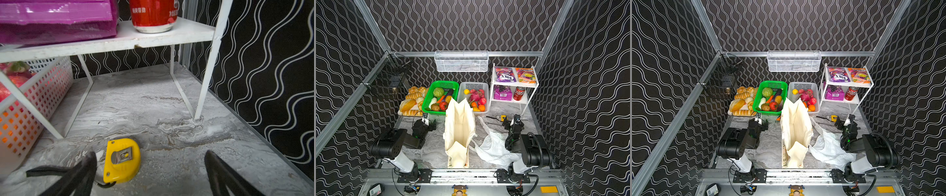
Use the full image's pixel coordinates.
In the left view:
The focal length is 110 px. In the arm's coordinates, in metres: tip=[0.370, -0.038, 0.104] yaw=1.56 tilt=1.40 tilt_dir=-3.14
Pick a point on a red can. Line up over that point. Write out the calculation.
Red can: at (152, 15)
Going straight down, the gripper lands at: (154, 193)
Error right in the picture ≈ 0.009 m
Error up in the picture ≈ 0.116 m
Picture right, in the arm's axes = (cos(yaw), sin(yaw)) = (cos(1.56), sin(1.56)) = (0.011, 1.000)
Picture up, in the arm's axes = (-sin(yaw), cos(yaw)) = (-1.000, 0.011)
Move = error right × picture right + error up × picture up = 0.009 × (0.011, 1.000) + 0.116 × (-1.000, 0.011) = (-0.116, 0.010) m
Goal = tip + move = (0.370, -0.038) + (-0.116, 0.010) = (0.254, -0.028) m
Length of the move = √((-0.116)² + 0.010²) = 0.116 m
Already lined up (within 0.02 m)? 0.116 ≥ 0.02, so no
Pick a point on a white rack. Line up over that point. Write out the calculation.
White rack: at (119, 42)
Going straight down, the gripper lands at: (154, 193)
Error right in the picture ≈ -0.035 m
Error up in the picture ≈ 0.099 m
Picture right, in the arm's axes = (cos(yaw), sin(yaw)) = (cos(1.56), sin(1.56)) = (0.011, 1.000)
Picture up, in the arm's axes = (-sin(yaw), cos(yaw)) = (-1.000, 0.011)
Move = error right × picture right + error up × picture up = -0.035 × (0.011, 1.000) + 0.099 × (-1.000, 0.011) = (-0.099, -0.034) m
Goal = tip + move = (0.370, -0.038) + (-0.099, -0.034) = (0.271, -0.072) m
Length of the move = √((-0.099)² + (-0.034)²) = 0.105 m
Already lined up (within 0.02 m)? 0.105 ≥ 0.02, so no
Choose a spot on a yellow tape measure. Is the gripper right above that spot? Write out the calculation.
Yellow tape measure: at (121, 161)
Going straight down, the gripper lands at: (154, 193)
Error right in the picture ≈ -0.047 m
Error up in the picture ≈ 0.030 m
Picture right, in the arm's axes = (cos(yaw), sin(yaw)) = (cos(1.56), sin(1.56)) = (0.011, 1.000)
Picture up, in the arm's axes = (-sin(yaw), cos(yaw)) = (-1.000, 0.011)
Move = error right × picture right + error up × picture up = -0.047 × (0.011, 1.000) + 0.030 × (-1.000, 0.011) = (-0.031, -0.047) m
Goal = tip + move = (0.370, -0.038) + (-0.031, -0.047) = (0.339, -0.085) m
Length of the move = √((-0.031)² + (-0.047)²) = 0.056 m
Lined up (within 0.02 m)? 0.056 ≥ 0.02, so no
